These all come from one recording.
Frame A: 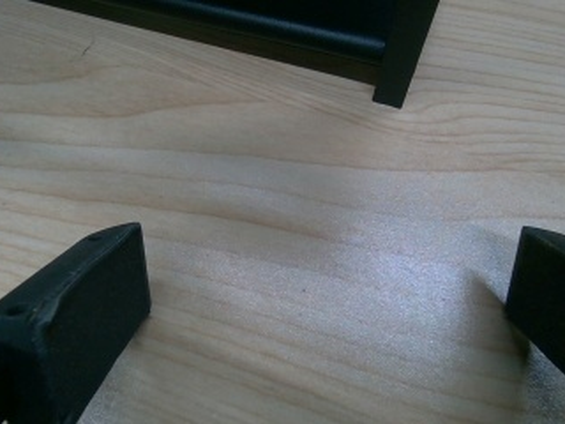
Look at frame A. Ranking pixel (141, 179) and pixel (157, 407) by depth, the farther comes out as pixel (141, 179).
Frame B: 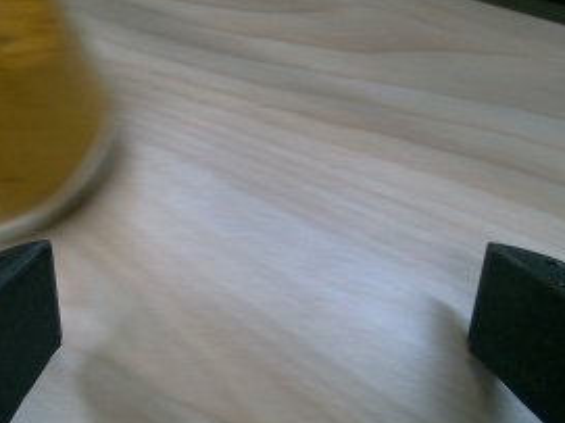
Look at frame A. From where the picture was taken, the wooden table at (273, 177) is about 112 mm away.
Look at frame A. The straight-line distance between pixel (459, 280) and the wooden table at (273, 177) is 58 mm.
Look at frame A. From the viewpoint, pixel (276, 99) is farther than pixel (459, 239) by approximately 21 mm.
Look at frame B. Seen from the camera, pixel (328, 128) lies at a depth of 128 mm.
